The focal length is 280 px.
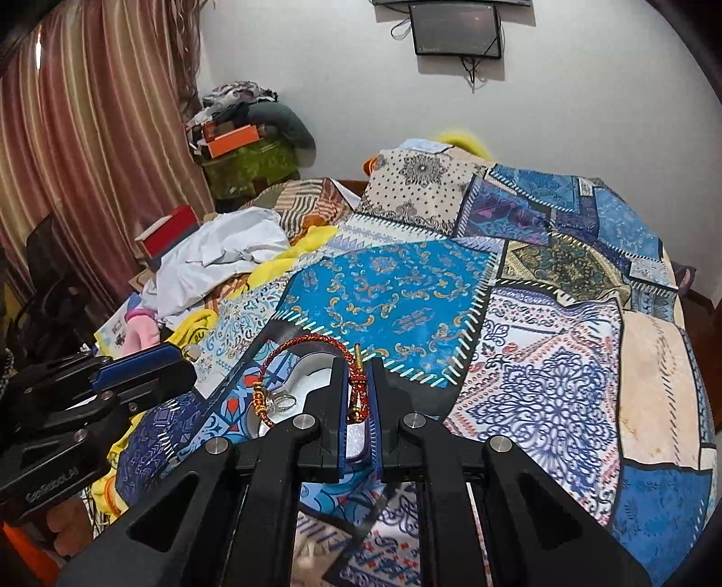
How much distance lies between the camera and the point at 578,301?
0.25 metres

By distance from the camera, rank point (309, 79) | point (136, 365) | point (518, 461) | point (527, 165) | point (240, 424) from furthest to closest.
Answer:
point (309, 79)
point (527, 165)
point (240, 424)
point (136, 365)
point (518, 461)

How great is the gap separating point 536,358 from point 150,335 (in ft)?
2.39

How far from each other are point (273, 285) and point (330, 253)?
0.19m

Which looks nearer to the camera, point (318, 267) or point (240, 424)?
point (240, 424)

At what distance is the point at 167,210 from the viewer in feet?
4.69

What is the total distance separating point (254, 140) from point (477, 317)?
1474 millimetres

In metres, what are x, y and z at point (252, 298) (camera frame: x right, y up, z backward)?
(-0.130, 0.001, -0.352)

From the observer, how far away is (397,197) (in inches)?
21.97

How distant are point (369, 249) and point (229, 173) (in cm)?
140.2

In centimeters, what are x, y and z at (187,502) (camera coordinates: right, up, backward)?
(-4.2, -5.2, -4.7)

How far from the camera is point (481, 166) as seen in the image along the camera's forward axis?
56.7 centimetres

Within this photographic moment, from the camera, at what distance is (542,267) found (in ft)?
1.10

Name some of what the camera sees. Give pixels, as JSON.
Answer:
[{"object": "small ring", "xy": [282, 401]}]

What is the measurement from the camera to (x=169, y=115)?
1.18 m

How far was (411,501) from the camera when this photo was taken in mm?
138

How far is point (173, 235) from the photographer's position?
978 mm

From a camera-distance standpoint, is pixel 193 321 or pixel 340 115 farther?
pixel 340 115
